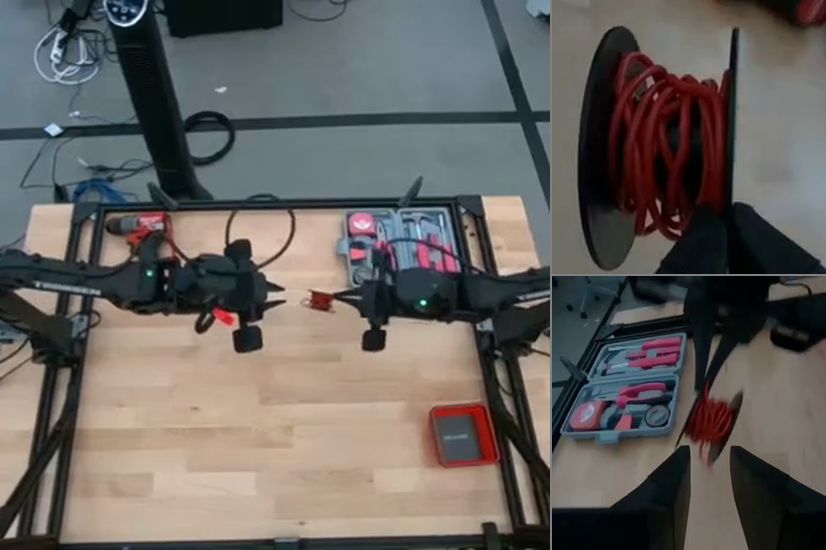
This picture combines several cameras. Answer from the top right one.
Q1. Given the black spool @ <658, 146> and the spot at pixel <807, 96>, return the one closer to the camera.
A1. black spool @ <658, 146>

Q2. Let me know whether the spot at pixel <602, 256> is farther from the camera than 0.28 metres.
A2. Nope.

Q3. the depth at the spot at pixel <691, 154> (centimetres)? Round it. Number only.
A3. 11

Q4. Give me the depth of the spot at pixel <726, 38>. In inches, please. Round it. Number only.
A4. 18

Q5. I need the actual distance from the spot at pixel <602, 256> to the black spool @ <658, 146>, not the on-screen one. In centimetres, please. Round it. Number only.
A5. 3

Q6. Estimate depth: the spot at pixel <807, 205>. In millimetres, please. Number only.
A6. 351

